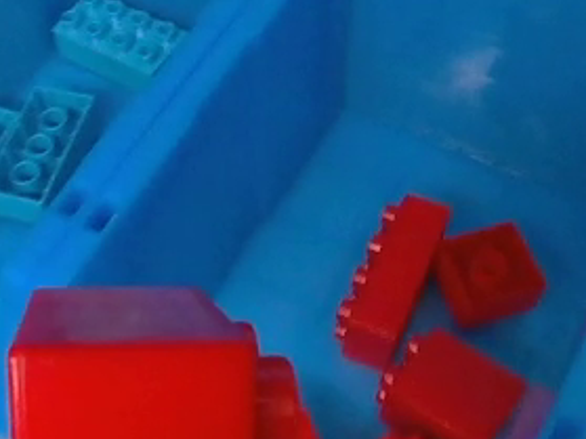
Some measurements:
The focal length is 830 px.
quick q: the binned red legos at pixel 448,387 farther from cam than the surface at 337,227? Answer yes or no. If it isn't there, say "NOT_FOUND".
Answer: no
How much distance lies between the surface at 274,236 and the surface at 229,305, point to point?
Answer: ~0.040 m
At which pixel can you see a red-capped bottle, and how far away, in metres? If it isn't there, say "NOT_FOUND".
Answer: NOT_FOUND
